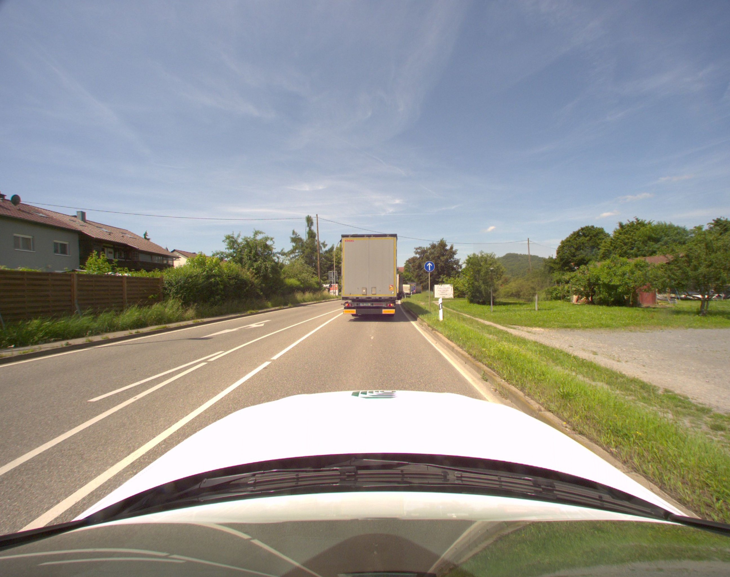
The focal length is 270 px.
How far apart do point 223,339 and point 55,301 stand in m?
5.49

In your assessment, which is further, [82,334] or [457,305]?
[457,305]

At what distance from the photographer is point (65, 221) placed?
27378mm

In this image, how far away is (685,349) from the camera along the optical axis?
7882 mm

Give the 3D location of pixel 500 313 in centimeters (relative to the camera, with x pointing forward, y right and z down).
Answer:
(1666, 798, 161)

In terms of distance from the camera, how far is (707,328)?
11.5m

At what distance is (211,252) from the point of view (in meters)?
21.4

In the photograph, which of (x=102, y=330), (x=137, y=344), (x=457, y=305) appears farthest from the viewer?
(x=457, y=305)

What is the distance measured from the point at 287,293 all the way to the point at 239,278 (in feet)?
30.4

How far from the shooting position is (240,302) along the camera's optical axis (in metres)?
18.2

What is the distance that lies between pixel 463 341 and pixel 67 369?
27.1 feet

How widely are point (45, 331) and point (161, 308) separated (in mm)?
3896

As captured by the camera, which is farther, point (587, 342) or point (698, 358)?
point (587, 342)

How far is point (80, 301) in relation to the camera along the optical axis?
9.33 m

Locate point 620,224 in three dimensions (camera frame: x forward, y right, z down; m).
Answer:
(45.15, 41.36, -10.21)

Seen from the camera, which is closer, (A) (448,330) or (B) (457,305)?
(A) (448,330)

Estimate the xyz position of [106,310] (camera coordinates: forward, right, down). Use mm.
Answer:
(10169, -9822, 885)

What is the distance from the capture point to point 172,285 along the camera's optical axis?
516 inches

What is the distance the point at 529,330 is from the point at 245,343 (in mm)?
10998

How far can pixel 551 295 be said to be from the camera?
26.4m

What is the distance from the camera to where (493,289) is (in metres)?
17.8

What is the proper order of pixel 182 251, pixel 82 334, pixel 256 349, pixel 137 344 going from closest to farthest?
pixel 256 349 → pixel 137 344 → pixel 82 334 → pixel 182 251

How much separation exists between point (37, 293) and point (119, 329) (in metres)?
2.24
